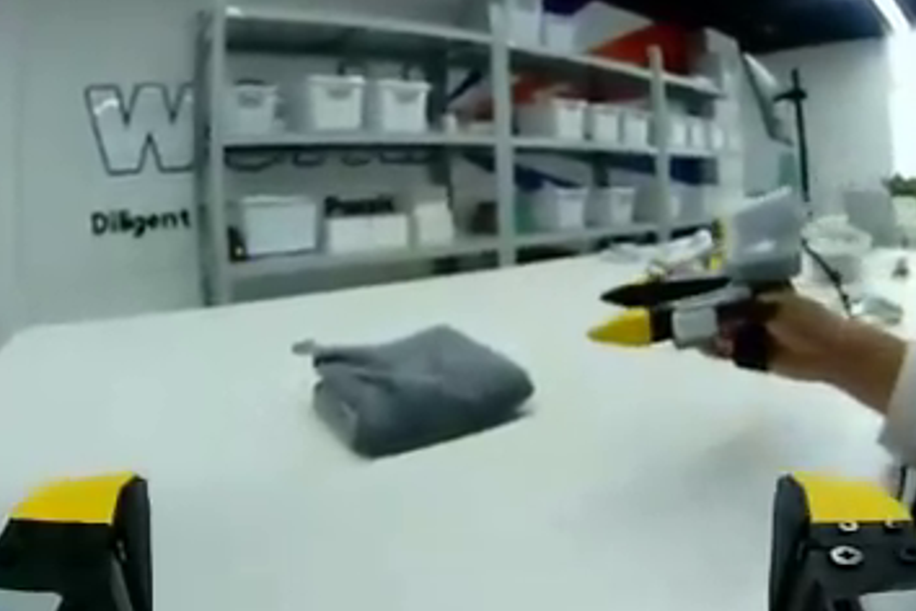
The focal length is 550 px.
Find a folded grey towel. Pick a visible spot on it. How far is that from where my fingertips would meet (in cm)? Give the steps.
Where the fingertips would meet: at (441, 456), depth ≈ 12.4 cm
Folded grey towel: at (420, 389), depth ≈ 50.5 cm
Ahead = object depth - fingertip depth = 50.5 - 12.4 = 38.1 cm
Right of the fingertips ≈ -2.8 cm
Down from the fingertips ≈ 8.6 cm
Straight-line distance = √(ahead² + right² + down²) = √(38.1² + (-2.8)² + 8.6²) = 39.2 cm
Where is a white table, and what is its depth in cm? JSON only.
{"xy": [392, 607], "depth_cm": 26.6}
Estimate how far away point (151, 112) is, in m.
2.45
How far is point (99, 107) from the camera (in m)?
2.28
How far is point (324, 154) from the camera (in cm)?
303.4
